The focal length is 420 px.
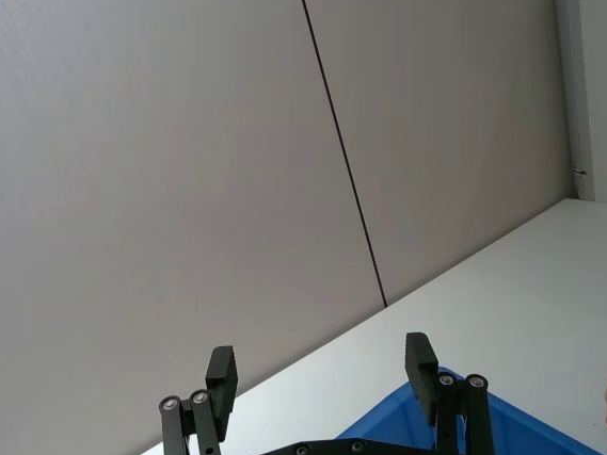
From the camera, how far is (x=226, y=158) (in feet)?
1.582

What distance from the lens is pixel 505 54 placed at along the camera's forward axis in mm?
642

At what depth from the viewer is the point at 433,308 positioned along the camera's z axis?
0.572 metres

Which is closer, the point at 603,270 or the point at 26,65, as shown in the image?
the point at 26,65

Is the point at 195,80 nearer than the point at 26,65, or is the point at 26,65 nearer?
the point at 26,65

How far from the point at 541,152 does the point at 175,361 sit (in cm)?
67.6

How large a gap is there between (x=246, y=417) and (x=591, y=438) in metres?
0.333

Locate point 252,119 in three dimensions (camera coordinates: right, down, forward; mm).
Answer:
(-60, -126, 486)

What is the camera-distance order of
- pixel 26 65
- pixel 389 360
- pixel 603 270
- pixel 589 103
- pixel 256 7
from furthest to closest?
pixel 589 103 > pixel 603 270 > pixel 389 360 > pixel 256 7 > pixel 26 65

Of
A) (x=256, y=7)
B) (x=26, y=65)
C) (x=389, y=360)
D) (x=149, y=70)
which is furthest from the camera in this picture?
(x=389, y=360)

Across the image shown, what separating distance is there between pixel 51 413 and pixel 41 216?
0.694ft

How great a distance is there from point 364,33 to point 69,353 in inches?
19.98

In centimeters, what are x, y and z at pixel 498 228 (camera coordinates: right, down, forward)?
(33.3, 0.2, 71.3)

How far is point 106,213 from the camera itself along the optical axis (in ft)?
1.430

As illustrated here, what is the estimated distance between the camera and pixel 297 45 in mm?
493

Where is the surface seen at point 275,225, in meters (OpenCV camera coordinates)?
(-0.035, -0.003, 0.526)

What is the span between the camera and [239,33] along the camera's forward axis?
0.460 meters

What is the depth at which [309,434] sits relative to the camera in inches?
17.18

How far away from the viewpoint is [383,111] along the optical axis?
22.22 inches

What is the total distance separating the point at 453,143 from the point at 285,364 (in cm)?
40.7

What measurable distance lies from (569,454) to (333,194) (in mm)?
365

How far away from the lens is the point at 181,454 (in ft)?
0.465

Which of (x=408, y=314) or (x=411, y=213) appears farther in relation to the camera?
(x=411, y=213)
